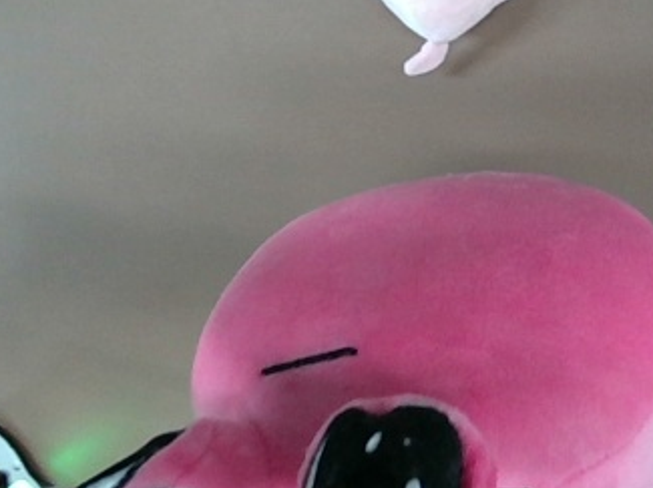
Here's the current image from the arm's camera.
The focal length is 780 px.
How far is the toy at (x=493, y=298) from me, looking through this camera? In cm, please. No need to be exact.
~21cm

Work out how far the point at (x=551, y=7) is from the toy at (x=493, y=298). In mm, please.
~339mm

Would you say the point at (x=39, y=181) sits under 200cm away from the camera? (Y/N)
Y

